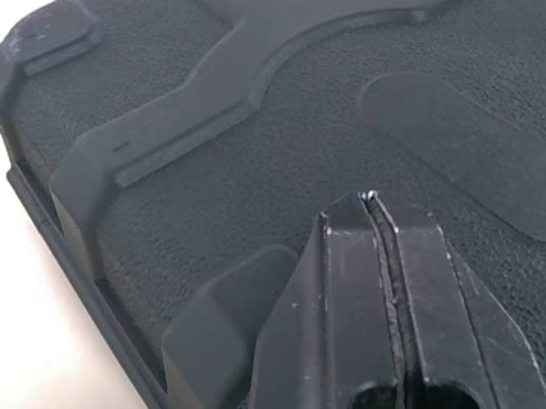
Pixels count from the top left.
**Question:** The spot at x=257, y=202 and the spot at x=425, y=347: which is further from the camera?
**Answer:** spot at x=257, y=202

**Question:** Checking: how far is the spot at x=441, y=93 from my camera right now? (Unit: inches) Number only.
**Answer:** 5.4

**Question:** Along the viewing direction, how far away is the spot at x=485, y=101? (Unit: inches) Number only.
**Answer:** 5.3

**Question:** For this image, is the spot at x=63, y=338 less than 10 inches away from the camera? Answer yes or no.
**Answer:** Yes

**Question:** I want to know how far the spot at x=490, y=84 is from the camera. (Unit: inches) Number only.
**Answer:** 5.4

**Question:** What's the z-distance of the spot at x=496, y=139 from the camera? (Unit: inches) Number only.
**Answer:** 4.9

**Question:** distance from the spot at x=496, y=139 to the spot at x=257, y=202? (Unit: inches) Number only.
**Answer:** 2.1

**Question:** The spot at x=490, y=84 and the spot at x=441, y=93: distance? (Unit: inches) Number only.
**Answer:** 0.5

